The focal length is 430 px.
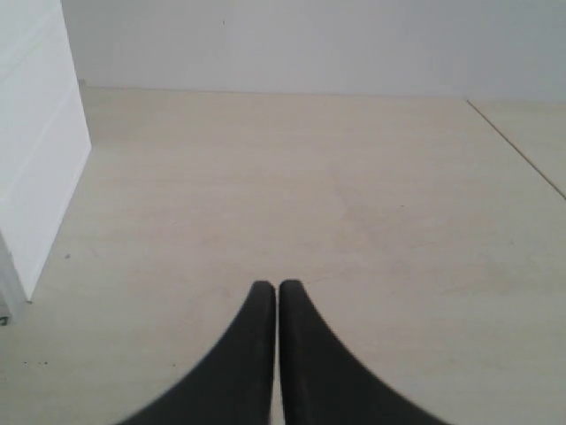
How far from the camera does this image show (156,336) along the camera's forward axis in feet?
0.900

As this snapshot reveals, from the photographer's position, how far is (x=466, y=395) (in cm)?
25.2

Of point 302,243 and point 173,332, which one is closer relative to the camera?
point 173,332

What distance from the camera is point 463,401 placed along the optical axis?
24.9cm

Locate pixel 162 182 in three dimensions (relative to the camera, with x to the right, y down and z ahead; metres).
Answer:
(-0.113, -0.011, 0.414)

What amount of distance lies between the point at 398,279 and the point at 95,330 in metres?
0.211

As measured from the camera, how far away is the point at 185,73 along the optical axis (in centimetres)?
58.7

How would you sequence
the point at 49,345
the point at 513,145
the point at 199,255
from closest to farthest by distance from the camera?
the point at 49,345 → the point at 199,255 → the point at 513,145

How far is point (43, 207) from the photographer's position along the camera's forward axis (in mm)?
328

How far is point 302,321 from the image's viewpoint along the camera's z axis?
9.2cm

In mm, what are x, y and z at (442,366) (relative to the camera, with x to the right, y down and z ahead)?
(98, 104, 267)

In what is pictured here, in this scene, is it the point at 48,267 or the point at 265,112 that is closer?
the point at 48,267

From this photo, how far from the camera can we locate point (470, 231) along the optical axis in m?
0.382

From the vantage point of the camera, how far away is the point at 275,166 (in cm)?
45.2

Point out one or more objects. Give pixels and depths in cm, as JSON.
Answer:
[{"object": "tabletop", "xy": [523, 151], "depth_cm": 51.6}]

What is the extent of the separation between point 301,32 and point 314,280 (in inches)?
14.35

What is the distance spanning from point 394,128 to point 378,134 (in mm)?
30

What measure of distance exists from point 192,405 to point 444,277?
0.303 m
